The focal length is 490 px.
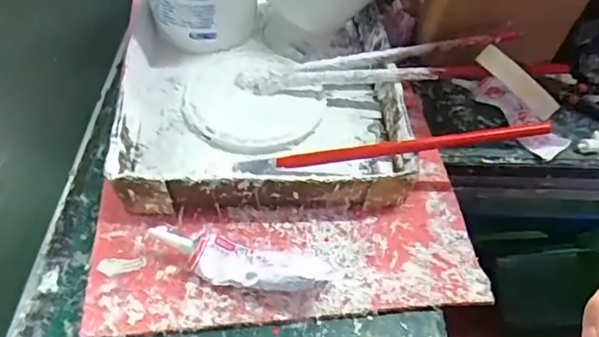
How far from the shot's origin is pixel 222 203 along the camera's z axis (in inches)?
14.65

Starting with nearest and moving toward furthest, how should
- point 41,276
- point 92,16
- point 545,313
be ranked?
point 41,276 → point 92,16 → point 545,313

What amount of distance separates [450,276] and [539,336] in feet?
2.318

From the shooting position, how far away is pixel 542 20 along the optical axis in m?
0.456

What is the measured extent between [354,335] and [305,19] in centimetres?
30.9

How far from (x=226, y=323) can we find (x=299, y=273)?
0.059 meters

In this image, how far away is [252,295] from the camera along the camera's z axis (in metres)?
0.336

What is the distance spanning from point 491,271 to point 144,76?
78.6cm

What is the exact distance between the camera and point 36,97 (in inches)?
32.62

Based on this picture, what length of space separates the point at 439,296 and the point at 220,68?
0.285 m

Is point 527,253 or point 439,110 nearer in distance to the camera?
point 439,110

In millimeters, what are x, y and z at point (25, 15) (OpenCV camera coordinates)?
(-410, -229, 739)

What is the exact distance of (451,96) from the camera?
48.4 cm

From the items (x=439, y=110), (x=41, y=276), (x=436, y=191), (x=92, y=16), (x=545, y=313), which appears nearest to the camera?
(x=41, y=276)

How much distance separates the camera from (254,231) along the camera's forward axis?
37.1 cm

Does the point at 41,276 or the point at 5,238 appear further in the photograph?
the point at 5,238

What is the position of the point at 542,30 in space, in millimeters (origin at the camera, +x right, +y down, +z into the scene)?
(230, -131, 468)

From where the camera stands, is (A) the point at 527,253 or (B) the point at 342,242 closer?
(B) the point at 342,242

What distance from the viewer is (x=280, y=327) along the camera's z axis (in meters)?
0.329

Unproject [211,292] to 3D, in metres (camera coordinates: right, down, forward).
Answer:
(-0.060, 0.084, 0.334)

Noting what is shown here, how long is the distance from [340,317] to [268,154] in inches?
5.90

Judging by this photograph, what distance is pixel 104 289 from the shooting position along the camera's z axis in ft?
1.085

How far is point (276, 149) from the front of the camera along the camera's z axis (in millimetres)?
421
